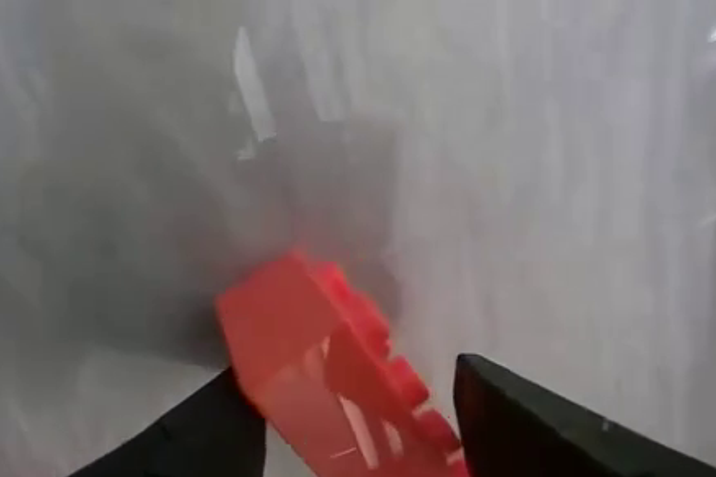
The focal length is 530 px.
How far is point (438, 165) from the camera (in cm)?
10.7
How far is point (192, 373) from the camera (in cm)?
11.0
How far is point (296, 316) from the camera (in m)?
0.088
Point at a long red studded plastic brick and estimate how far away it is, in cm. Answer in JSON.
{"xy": [339, 397], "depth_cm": 8.2}
